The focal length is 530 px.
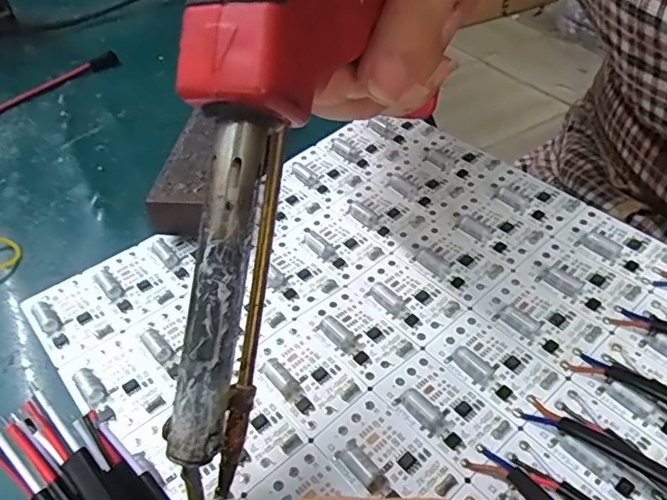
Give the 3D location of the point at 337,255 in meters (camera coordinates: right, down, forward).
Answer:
(0.001, 0.002, 0.223)

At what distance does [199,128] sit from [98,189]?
0.061m

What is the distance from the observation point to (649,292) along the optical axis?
7.79 inches

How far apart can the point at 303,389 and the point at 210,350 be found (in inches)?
2.32

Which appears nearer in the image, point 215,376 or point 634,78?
point 215,376

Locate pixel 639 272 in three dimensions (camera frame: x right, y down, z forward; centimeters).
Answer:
(11.4, 0.8, 20.4)

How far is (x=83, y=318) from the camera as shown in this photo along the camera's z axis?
0.201 m

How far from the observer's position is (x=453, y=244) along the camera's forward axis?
22.1 centimetres

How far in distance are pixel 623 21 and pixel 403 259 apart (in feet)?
0.378

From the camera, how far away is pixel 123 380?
0.183 metres

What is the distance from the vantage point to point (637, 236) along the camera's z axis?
21.5cm

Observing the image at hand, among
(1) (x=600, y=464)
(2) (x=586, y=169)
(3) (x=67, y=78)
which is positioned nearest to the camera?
(1) (x=600, y=464)

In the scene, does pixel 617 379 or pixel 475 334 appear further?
pixel 475 334

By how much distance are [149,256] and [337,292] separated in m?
0.083

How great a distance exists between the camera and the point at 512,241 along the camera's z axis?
22.0 centimetres

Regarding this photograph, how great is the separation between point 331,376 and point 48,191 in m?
0.179

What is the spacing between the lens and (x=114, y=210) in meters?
0.250

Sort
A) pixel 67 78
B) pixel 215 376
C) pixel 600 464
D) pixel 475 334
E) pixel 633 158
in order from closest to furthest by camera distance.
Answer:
pixel 215 376
pixel 600 464
pixel 475 334
pixel 633 158
pixel 67 78

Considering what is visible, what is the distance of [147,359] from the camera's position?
0.188 meters

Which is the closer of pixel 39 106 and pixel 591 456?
pixel 591 456

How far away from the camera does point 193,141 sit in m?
0.242

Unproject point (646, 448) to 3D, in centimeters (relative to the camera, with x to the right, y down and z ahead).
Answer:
(9.2, 5.9, 16.0)

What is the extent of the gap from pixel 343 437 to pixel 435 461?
28mm
